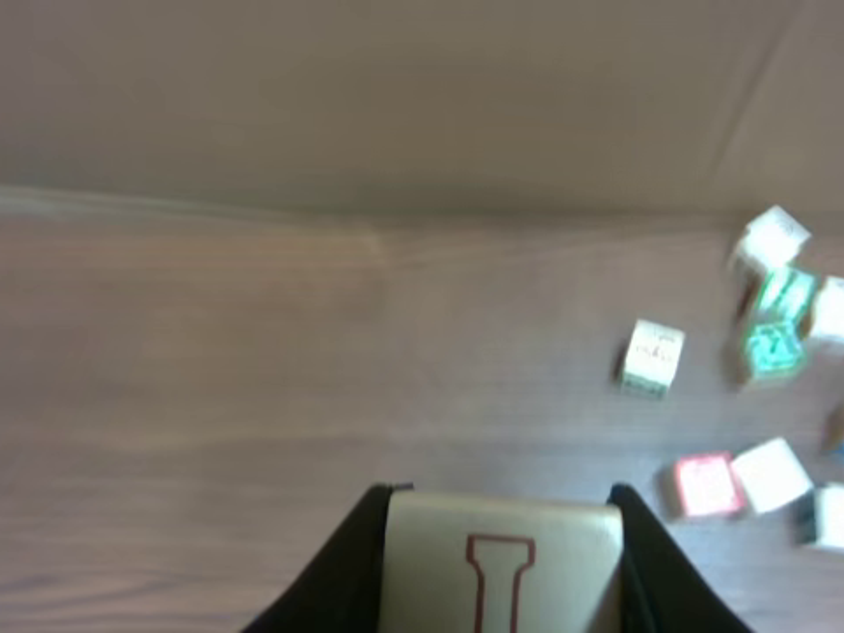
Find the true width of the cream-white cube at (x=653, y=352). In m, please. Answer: About 0.028m, judging by the image.
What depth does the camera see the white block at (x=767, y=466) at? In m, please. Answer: Estimated at 0.297m.
